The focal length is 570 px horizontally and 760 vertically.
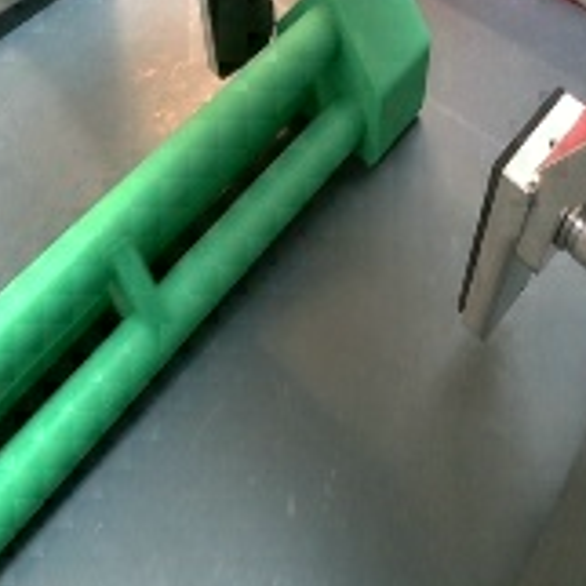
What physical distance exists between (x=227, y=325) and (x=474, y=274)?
0.06 meters

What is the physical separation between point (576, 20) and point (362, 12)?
10.3cm

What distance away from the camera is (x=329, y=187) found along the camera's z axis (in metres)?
0.16

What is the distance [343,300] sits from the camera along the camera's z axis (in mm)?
146

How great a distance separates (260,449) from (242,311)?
0.03 m

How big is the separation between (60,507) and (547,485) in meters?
0.10

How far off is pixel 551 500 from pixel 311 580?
0.05 metres

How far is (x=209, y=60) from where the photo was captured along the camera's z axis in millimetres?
177

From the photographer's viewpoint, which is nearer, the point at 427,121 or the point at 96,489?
the point at 96,489

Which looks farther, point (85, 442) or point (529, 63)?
point (529, 63)

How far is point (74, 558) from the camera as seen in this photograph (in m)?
0.12

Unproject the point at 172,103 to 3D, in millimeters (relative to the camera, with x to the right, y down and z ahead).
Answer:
(-38, -46, 183)

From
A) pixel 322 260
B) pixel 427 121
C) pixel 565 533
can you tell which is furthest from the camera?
pixel 427 121

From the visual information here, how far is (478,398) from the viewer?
0.432ft

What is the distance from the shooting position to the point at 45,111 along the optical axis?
0.600ft

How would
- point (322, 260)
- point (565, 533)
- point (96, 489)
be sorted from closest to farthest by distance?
point (565, 533)
point (96, 489)
point (322, 260)

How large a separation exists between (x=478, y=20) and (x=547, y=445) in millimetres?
126

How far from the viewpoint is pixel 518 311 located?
0.468ft

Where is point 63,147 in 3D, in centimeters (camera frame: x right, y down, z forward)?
(-6.9, -3.3, 17.5)

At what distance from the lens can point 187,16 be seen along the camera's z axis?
20.5 cm

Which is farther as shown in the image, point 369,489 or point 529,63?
point 529,63

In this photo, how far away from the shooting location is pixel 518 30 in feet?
0.65

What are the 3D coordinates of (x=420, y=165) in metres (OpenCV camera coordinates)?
(0.038, -0.029, 0.167)
